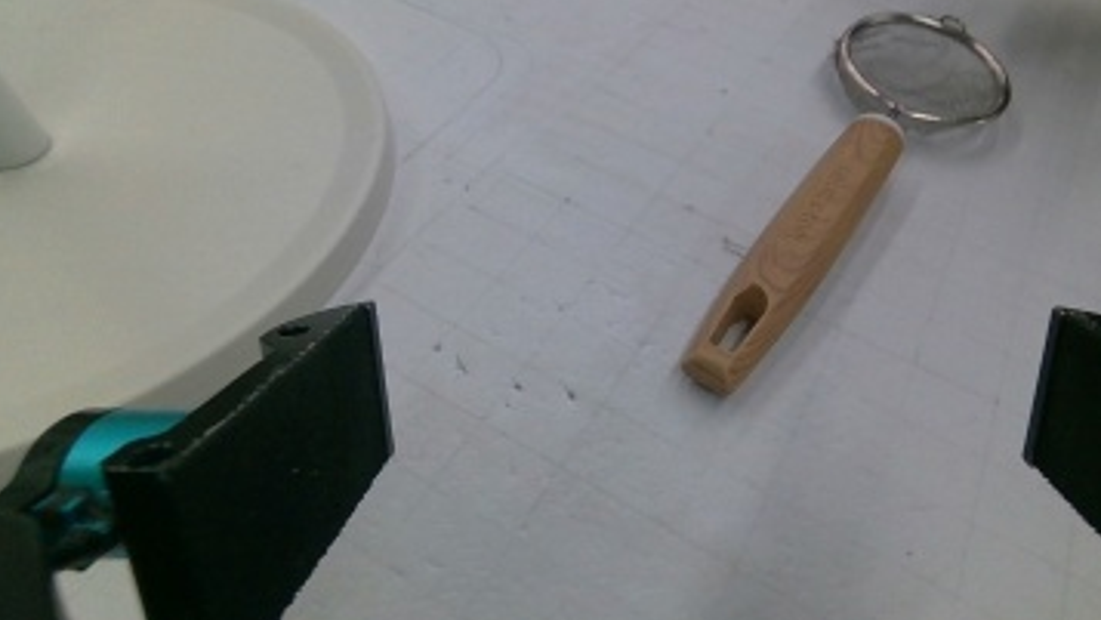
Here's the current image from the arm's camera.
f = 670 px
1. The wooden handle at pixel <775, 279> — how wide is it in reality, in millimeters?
21 mm.
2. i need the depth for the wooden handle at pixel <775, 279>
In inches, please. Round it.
7 in.
